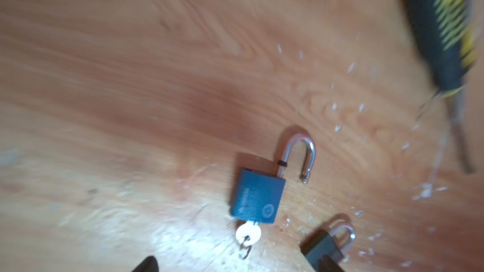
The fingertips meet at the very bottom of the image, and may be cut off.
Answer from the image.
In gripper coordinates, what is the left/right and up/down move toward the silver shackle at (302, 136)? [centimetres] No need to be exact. right: 6cm, up: 3cm
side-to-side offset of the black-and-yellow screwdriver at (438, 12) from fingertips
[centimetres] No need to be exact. right: 15cm
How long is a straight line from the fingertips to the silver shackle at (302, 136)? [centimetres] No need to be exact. 11cm
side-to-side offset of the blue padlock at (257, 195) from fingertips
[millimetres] right: 17mm
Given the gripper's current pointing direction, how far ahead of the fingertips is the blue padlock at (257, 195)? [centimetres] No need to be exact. 5cm
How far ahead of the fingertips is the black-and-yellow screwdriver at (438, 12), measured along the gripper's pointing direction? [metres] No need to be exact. 0.11m
